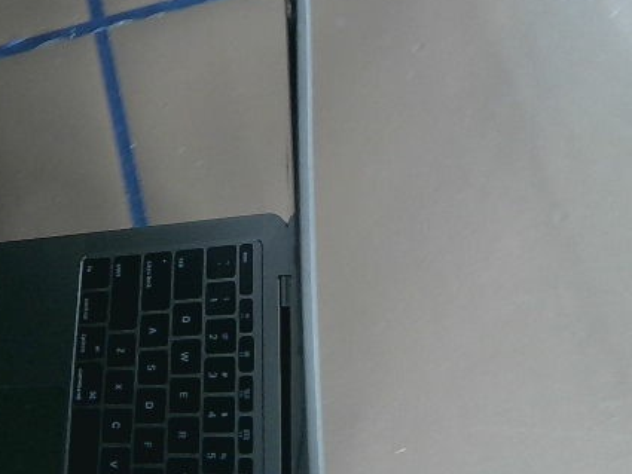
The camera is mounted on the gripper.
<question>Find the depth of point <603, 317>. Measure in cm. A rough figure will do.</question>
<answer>The camera's distance to point <603, 317> comes out to 40cm.</answer>
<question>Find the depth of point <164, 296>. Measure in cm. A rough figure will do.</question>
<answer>The camera's distance to point <164, 296> comes out to 37cm.</answer>
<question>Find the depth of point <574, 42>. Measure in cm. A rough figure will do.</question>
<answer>The camera's distance to point <574, 42> comes out to 44cm.</answer>
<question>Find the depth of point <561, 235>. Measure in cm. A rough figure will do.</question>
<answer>The camera's distance to point <561, 235> comes out to 41cm.</answer>
